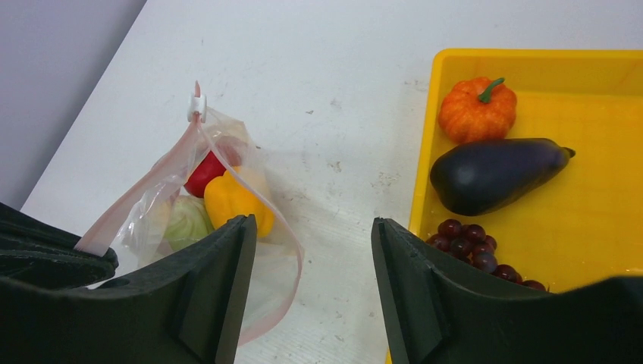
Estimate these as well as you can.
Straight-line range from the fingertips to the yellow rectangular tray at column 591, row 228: 34.2 centimeters.
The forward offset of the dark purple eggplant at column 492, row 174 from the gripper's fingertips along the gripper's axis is 12.6 centimeters.
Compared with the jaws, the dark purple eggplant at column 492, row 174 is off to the right.
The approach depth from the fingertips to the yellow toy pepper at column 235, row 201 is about 13.7 centimeters.
